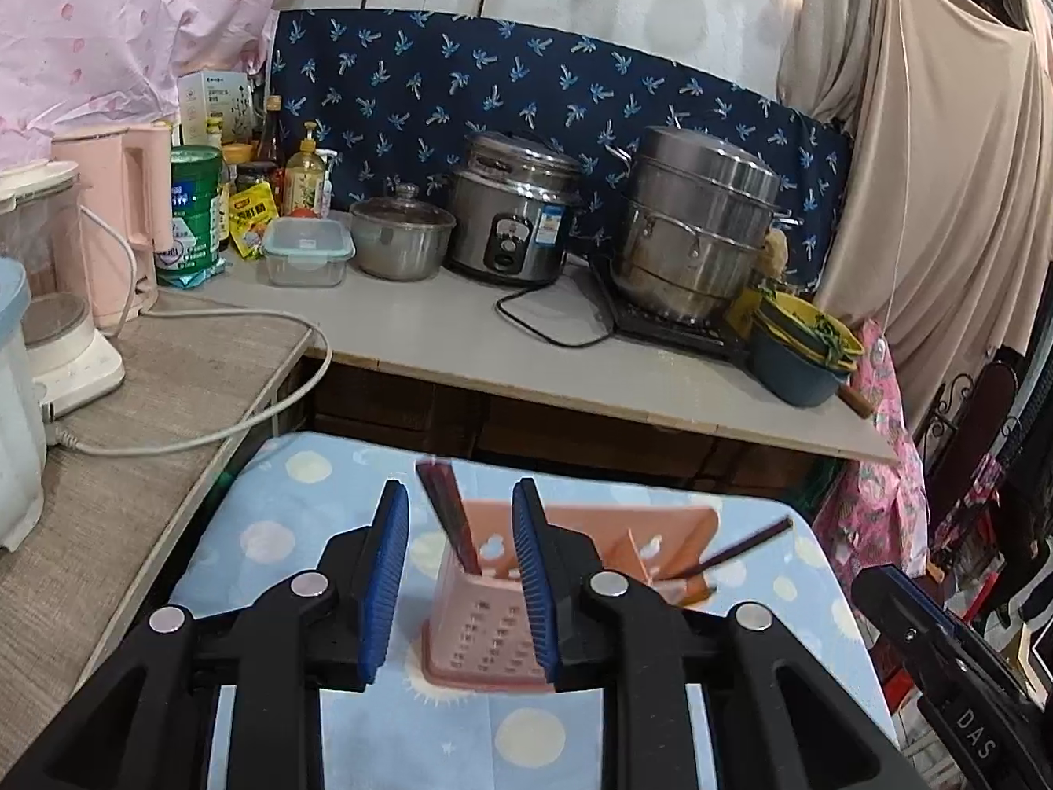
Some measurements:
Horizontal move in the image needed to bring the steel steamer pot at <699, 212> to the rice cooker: left.
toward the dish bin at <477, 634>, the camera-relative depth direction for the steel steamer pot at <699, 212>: closer
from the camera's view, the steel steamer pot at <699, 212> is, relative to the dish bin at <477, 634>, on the right.
